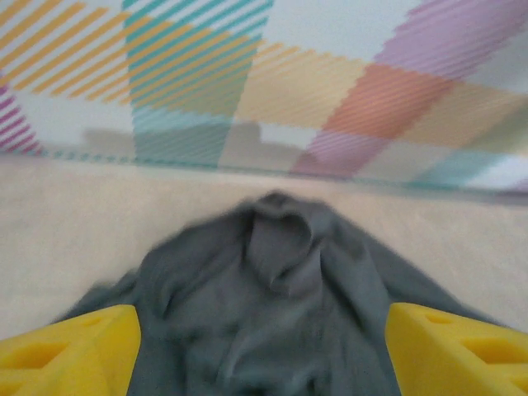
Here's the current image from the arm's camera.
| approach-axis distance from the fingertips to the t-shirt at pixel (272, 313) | 0.153 m |
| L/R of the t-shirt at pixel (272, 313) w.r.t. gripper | Right |
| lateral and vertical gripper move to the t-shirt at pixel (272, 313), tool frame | 0.012 m to the right; 0.153 m down |
